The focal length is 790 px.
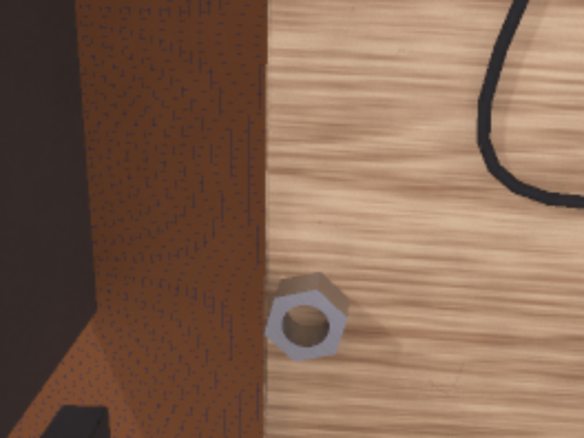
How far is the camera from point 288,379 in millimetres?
371

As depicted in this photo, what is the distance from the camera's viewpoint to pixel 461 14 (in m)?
0.297

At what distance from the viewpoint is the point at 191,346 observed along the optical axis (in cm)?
118.8

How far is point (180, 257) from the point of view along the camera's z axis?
44.58 inches
